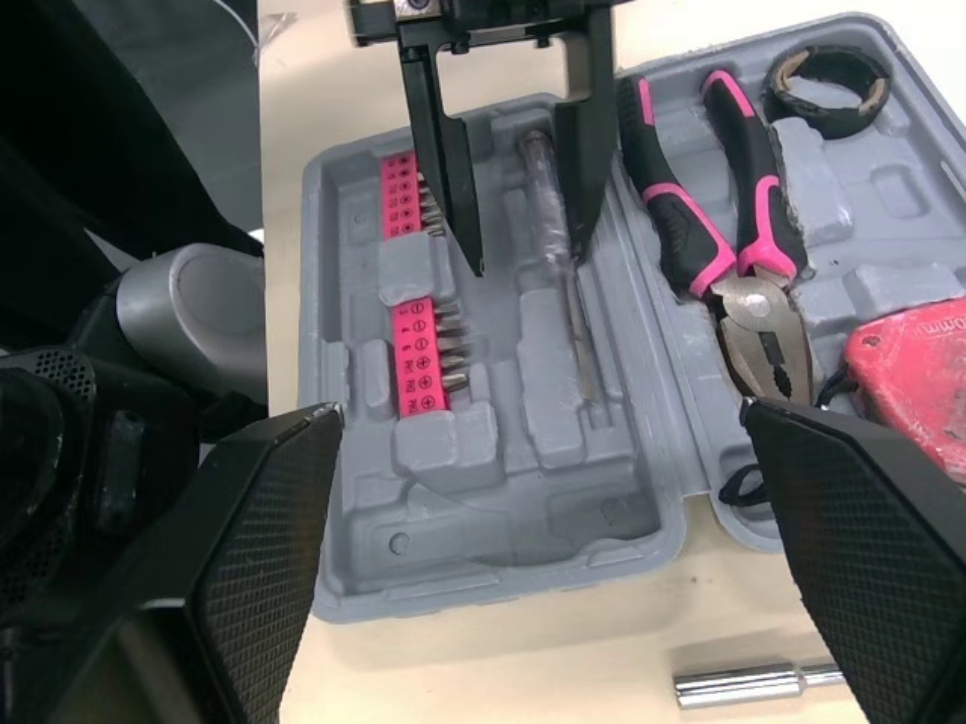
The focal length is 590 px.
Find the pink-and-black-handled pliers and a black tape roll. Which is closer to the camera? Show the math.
Pink-and-black-handled pliers: at (743, 285), depth ≈ 19.4 cm
Black tape roll: at (847, 67), depth ≈ 23.3 cm
Comparison: 19.4 < 23.3
Closer: pink-and-black-handled pliers
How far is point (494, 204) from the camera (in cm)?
24.4
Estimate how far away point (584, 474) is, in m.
0.194
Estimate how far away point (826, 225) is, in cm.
20.3
